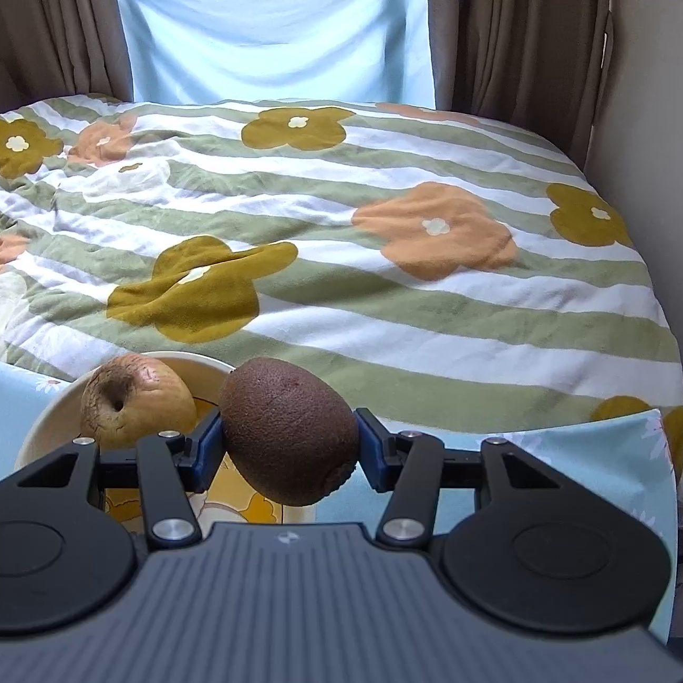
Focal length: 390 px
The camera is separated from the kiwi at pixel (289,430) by 12 centimetres.
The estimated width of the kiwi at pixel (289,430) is 5 centimetres.
